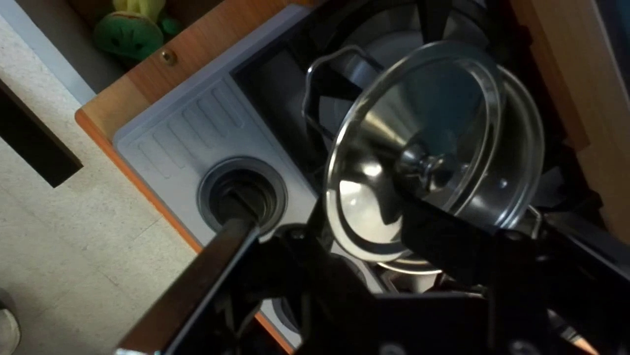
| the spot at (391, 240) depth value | 0.172 meters |
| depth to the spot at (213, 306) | 0.089 meters |
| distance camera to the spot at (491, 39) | 0.189 meters |
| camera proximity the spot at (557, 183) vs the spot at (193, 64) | the spot at (193, 64) |
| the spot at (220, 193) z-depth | 0.197 meters |
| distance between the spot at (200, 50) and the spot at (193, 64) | 0.008 meters |
